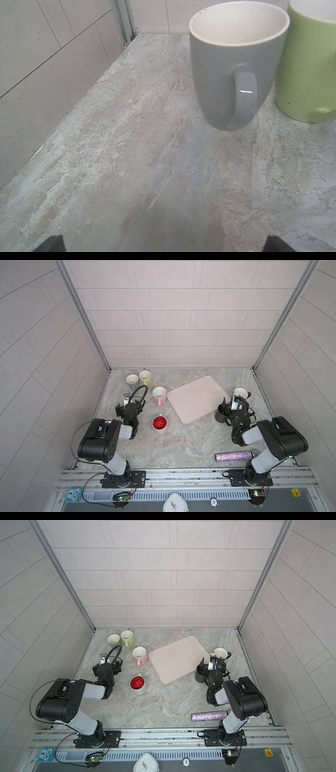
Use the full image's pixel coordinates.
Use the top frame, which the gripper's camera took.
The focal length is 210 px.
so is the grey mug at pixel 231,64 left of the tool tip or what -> no
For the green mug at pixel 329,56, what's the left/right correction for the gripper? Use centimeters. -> right by 12.8 centimeters
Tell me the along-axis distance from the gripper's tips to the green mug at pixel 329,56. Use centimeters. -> around 10.6 centimeters
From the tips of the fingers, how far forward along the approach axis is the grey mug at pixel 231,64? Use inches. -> around 4.0 inches
